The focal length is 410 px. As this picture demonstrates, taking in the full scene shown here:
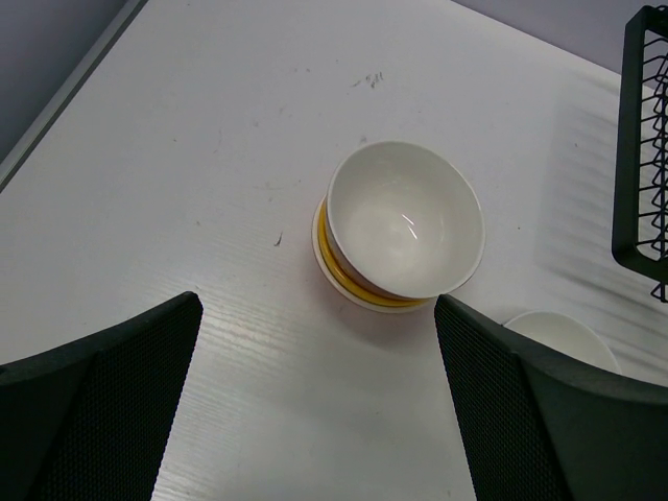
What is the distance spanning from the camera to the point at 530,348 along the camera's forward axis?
0.093m

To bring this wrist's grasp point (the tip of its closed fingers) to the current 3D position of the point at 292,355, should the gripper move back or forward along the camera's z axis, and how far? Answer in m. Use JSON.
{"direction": "forward", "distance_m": 0.177}

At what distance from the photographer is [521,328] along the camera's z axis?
311mm

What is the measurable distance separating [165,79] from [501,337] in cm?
40.4

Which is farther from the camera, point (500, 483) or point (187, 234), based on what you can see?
point (187, 234)

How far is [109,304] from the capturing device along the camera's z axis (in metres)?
0.314

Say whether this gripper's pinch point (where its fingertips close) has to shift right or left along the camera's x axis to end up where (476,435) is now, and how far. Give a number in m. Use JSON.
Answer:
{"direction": "right", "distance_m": 0.044}

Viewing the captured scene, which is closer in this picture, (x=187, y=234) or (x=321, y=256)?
(x=321, y=256)

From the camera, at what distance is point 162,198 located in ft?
1.153

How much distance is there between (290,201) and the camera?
0.371 m

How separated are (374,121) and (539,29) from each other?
27.4 cm

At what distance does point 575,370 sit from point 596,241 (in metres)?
0.412

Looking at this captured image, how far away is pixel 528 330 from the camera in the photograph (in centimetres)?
31.5

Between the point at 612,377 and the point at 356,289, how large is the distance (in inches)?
8.33

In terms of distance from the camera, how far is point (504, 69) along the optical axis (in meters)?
0.483

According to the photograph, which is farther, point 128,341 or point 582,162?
point 582,162

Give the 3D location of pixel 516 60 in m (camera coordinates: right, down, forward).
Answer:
(0.224, -0.235, 0.493)

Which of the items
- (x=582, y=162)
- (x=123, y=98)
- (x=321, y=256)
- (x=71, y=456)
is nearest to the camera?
(x=71, y=456)

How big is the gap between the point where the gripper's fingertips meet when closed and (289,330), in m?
0.191

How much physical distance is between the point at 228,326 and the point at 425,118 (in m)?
0.293

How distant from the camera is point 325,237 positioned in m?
0.288

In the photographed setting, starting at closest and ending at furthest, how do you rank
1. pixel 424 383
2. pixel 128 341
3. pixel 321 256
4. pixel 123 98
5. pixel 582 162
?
pixel 128 341
pixel 321 256
pixel 424 383
pixel 123 98
pixel 582 162

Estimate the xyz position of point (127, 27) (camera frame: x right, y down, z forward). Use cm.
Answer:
(-20.7, -22.8, 40.9)

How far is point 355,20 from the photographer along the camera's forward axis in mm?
464

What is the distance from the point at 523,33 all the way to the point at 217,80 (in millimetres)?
387

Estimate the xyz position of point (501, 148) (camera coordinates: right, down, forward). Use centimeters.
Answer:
(18.3, -11.3, 44.0)

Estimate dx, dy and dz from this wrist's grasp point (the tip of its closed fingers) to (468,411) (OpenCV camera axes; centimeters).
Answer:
(4.4, 2.7, -3.6)
